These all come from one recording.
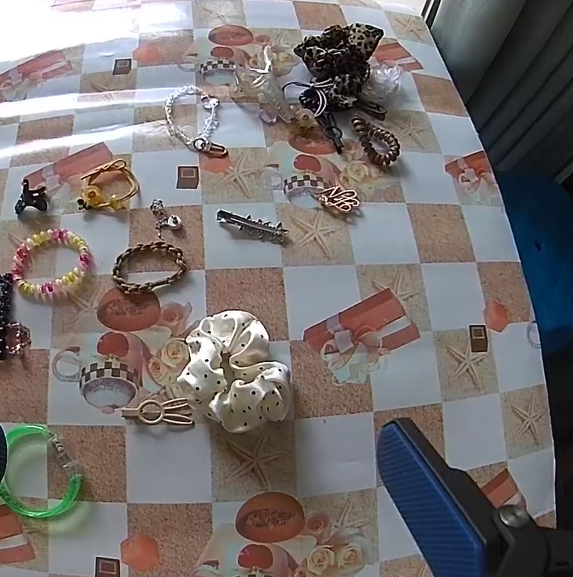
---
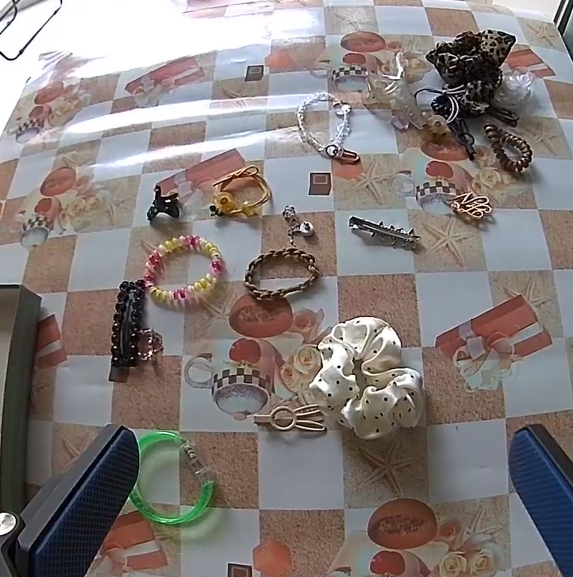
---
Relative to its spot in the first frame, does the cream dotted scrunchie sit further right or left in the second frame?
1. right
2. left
1

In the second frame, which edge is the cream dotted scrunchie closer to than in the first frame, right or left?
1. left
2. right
2

